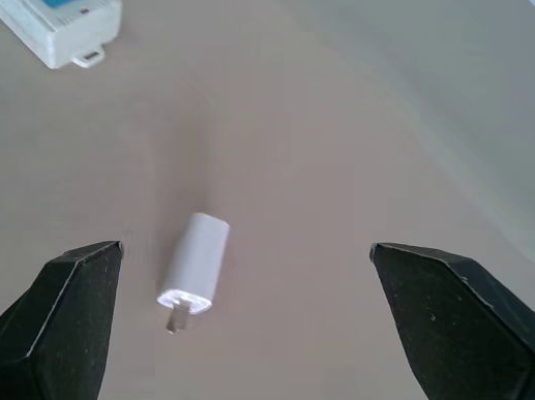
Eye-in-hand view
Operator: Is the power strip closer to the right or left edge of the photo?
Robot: left
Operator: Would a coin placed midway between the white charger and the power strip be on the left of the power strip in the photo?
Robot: no
